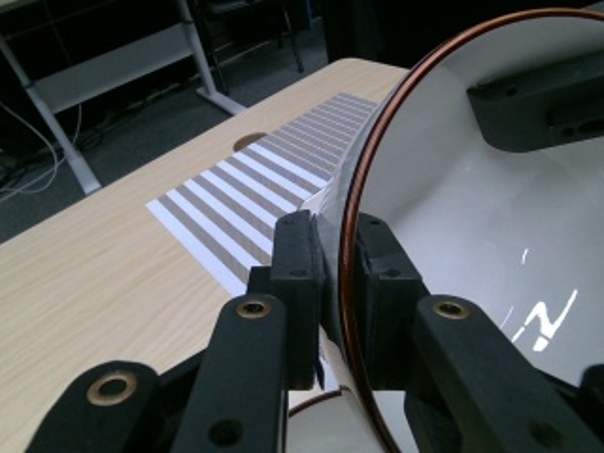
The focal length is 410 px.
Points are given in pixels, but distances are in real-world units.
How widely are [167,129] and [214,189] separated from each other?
1707mm

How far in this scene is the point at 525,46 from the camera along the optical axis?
0.303ft

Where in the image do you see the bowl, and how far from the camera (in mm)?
(535, 234), 164 mm

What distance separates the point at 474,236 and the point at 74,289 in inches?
13.64

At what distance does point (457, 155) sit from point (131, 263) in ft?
1.073

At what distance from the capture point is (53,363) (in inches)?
12.25

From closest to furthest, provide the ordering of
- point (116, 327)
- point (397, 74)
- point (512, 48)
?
point (512, 48), point (116, 327), point (397, 74)

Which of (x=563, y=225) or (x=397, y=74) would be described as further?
(x=397, y=74)

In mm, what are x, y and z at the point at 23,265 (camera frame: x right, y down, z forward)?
(-283, 39, 406)

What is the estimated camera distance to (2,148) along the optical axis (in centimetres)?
181.1

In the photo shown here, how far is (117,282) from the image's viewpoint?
36.5cm

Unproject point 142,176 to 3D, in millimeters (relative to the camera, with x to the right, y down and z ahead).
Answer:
(-194, -61, 492)

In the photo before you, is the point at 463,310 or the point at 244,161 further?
the point at 244,161

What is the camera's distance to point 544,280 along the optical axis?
16.8 centimetres

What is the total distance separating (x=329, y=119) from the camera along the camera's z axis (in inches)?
20.09

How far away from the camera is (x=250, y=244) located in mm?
370

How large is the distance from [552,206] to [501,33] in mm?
92

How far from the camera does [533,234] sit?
16.4 cm
